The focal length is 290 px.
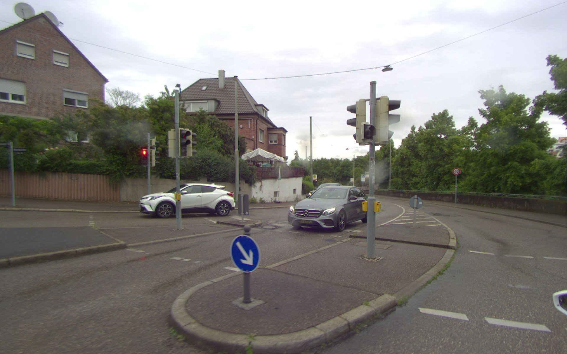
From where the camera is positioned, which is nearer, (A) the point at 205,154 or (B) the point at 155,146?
(B) the point at 155,146

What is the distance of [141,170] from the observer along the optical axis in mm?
18160

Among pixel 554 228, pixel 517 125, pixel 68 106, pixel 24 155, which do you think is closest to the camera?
pixel 554 228

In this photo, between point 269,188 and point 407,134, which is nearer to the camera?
point 269,188

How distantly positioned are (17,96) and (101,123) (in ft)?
38.5

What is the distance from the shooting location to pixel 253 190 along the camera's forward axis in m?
22.9

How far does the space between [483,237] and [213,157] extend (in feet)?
52.6

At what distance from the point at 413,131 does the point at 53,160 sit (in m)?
40.9

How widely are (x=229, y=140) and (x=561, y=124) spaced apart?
22.3 meters

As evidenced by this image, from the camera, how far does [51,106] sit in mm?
23576

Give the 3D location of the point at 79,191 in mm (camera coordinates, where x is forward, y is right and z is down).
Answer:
(17506, -12382, 729)

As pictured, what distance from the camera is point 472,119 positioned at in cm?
2386

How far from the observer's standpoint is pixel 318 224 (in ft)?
30.1

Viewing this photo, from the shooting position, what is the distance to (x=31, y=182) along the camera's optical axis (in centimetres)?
1718

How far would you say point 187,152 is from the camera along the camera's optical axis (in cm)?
925

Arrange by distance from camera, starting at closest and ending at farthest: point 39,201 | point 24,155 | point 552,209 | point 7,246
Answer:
point 7,246 < point 24,155 < point 552,209 < point 39,201

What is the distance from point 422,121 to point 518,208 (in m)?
18.9

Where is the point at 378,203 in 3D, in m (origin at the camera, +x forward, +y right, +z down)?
(5.80, 1.84, 0.46)

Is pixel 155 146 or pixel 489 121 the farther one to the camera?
pixel 489 121

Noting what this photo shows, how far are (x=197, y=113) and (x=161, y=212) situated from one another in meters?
14.5

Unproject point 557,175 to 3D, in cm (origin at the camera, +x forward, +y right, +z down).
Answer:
(1658, 1548, -17)

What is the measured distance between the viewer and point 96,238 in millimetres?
7776

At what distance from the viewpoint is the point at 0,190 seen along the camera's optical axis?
56.3 feet
